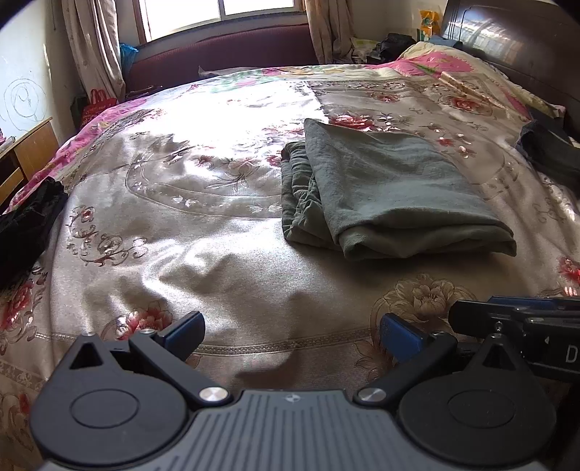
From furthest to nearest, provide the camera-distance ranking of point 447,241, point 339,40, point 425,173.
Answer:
point 339,40, point 425,173, point 447,241

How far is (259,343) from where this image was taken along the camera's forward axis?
0.17m

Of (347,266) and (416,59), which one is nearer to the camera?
(347,266)

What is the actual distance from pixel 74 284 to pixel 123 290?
3.29 inches

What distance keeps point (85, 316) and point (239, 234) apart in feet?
0.56

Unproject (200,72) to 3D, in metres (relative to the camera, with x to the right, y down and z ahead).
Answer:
(-0.737, -1.461, 1.751)

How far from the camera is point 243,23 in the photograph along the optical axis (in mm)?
1660

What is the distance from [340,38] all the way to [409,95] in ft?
5.55

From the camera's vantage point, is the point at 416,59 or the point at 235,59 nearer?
the point at 416,59

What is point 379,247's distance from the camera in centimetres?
17.2

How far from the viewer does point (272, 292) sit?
0.625ft

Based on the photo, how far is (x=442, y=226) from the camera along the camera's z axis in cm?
18.3

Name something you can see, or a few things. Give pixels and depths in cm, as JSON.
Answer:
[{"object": "bed", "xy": [225, 254], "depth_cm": 22.6}]

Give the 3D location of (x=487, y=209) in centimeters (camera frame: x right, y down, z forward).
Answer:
(18.3, -4.0, 20.3)

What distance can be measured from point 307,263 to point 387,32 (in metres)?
2.56

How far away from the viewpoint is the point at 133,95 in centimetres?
164.7

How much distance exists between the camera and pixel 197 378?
0.222ft

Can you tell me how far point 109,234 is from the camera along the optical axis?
278 millimetres
